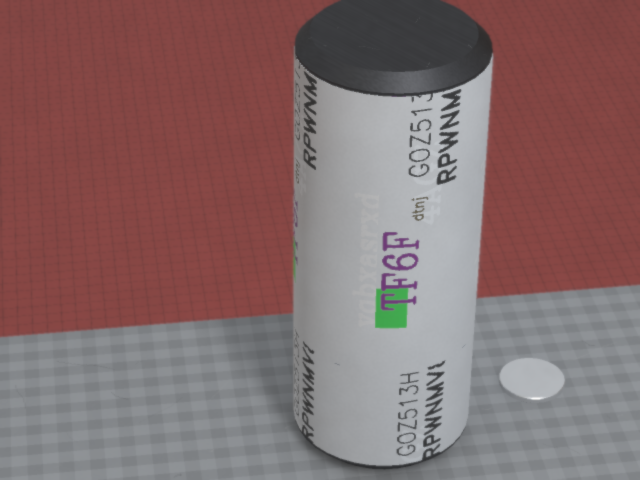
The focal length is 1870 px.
Can you estimate how far point (120, 1) is from the can at (387, 226)?
Approx. 5.8 ft.
How far does point (594, 170) sit from the coin at (531, 380)?
Approx. 4.4 ft.
Depth of the coin at (531, 380) from the viewer?
Approx. 1.9 ft.
At what distance from the camera does the can at (387, 226) appear?
Approx. 1.6 ft.
please estimate depth for point (594, 170)
Approx. 6.3 ft.
Is point (310, 289) further away from the camera than point (326, 0)? Return a boolean.
False
Looking at this photo, what's the depth of point (120, 1)?
Approx. 7.3 ft.
